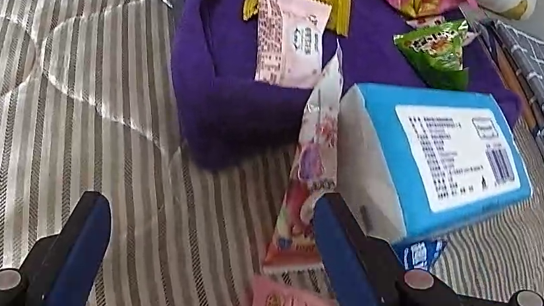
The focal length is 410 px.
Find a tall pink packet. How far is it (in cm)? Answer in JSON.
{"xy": [293, 20], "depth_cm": 26.3}
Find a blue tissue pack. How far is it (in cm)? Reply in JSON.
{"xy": [429, 163], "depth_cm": 19.2}
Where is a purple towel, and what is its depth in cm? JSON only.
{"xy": [231, 115], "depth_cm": 20.6}
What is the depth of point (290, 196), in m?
0.195
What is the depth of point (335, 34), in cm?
31.5
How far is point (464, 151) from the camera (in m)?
0.210
